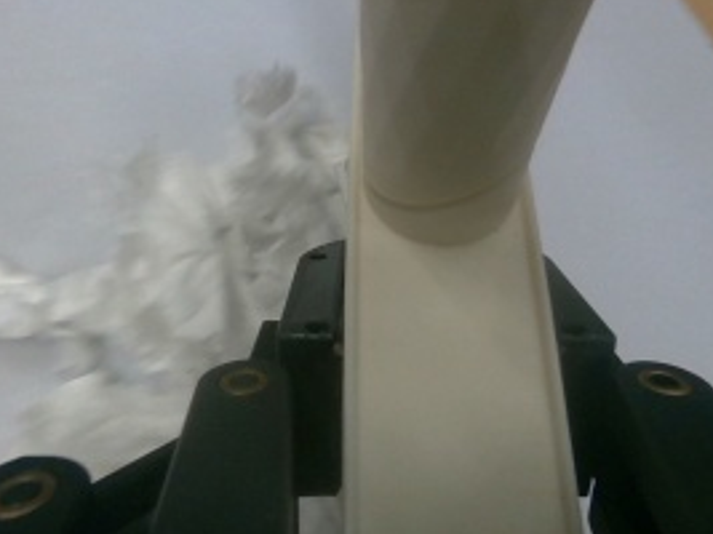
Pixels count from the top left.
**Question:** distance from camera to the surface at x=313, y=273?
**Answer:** Its depth is about 98 mm.

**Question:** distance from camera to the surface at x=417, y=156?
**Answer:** Its depth is about 72 mm.

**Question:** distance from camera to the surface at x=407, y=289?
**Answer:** Its depth is about 82 mm.

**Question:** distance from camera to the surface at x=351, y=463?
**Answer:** Its depth is about 72 mm.

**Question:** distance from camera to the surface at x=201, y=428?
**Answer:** Its depth is about 66 mm.

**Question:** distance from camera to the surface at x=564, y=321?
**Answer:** Its depth is about 84 mm.

